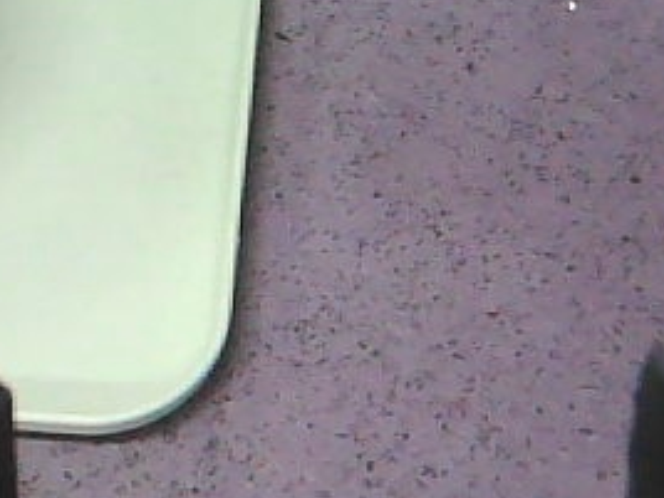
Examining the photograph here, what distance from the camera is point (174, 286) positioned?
1.131ft

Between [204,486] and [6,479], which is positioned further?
[204,486]

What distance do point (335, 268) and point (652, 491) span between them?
0.812ft

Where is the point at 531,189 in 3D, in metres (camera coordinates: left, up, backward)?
(-0.062, 0.019, -0.380)

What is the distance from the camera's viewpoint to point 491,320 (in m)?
0.351

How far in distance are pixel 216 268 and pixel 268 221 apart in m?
0.028

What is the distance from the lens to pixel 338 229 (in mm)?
365

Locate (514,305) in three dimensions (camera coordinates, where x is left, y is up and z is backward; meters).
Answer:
(-0.052, -0.016, -0.354)

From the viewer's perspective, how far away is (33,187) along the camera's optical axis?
36.1cm

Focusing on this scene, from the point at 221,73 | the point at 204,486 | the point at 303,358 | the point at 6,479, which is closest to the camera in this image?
the point at 6,479

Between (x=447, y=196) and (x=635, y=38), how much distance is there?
0.102 meters

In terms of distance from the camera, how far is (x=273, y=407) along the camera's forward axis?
1.079 ft

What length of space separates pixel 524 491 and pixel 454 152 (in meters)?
0.113

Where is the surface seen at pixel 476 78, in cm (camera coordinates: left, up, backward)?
(-4.9, 5.7, -40.6)

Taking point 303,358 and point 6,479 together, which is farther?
point 303,358

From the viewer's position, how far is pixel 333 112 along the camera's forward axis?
39.2cm

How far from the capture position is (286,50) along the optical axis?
1.332ft

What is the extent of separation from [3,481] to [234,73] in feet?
0.952

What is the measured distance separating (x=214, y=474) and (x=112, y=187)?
0.096 meters

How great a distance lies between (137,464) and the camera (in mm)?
316

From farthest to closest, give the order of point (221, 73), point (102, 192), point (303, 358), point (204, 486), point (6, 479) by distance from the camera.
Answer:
point (221, 73)
point (102, 192)
point (303, 358)
point (204, 486)
point (6, 479)

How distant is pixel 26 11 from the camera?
0.403 m
